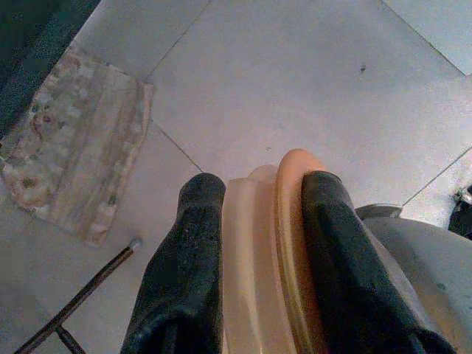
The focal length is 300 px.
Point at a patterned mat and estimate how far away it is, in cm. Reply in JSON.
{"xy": [74, 155], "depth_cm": 66.7}
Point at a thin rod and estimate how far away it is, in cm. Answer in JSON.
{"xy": [82, 296], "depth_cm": 61.3}
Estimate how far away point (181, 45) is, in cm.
63.7
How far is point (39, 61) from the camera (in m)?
0.635
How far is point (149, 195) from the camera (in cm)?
67.4
